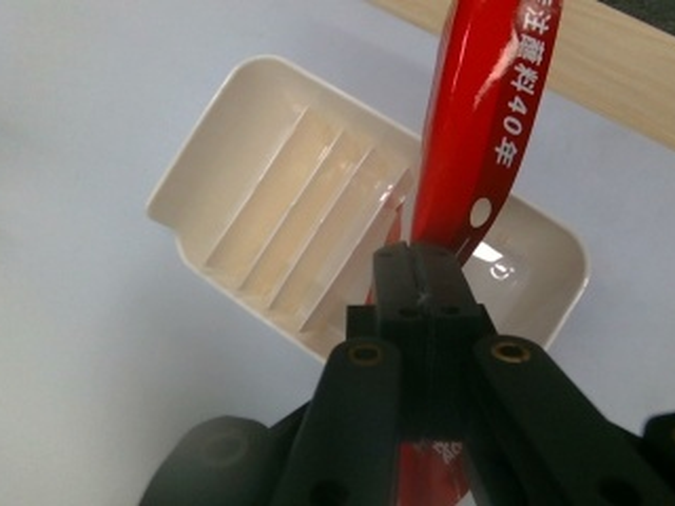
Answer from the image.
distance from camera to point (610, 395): 30.9 cm
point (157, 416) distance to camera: 36.4 cm
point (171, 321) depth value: 36.7 cm
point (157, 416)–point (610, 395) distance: 33.7 cm
